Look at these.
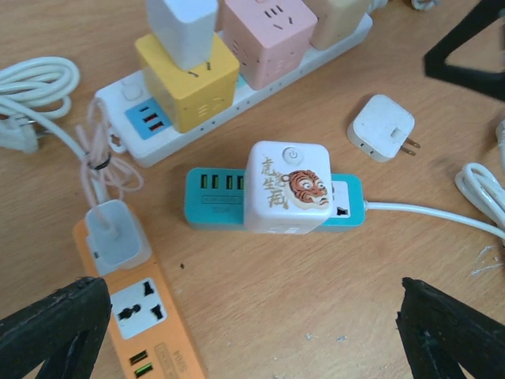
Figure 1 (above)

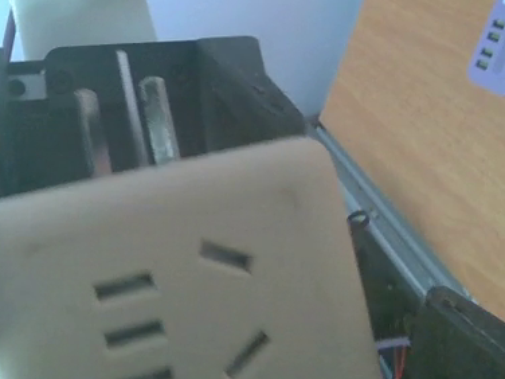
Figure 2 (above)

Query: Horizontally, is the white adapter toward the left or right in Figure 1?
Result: Right
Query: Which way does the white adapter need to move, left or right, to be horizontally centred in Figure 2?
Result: Right
